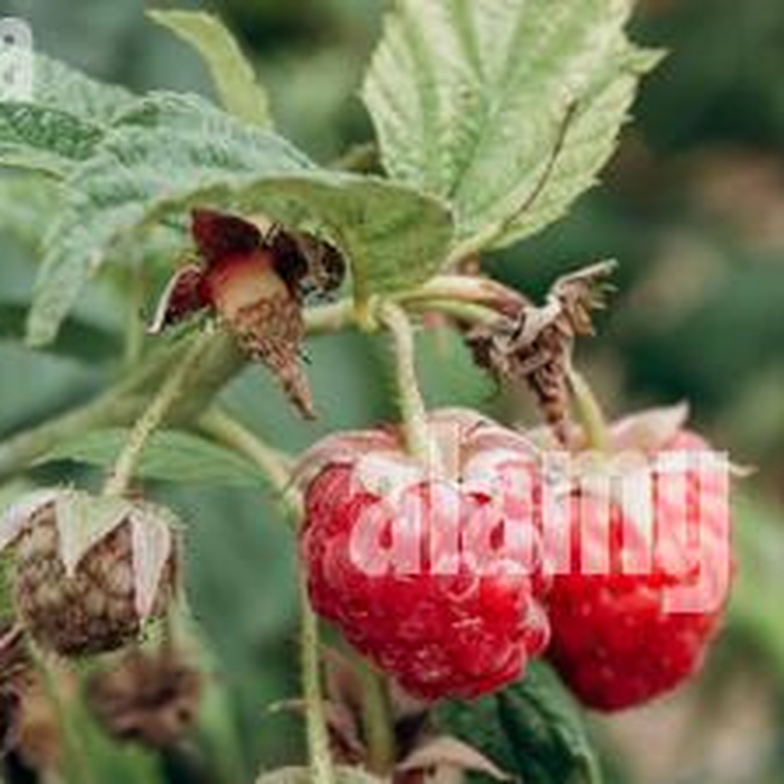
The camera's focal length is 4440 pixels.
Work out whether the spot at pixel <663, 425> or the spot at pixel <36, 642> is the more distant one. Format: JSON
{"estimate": "spot at pixel <663, 425>"}
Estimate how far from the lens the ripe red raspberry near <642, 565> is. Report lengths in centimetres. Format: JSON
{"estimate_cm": 36.2}
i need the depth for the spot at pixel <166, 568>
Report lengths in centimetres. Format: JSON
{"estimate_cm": 32.2}
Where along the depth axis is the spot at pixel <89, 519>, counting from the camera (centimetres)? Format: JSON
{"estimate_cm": 32.0}
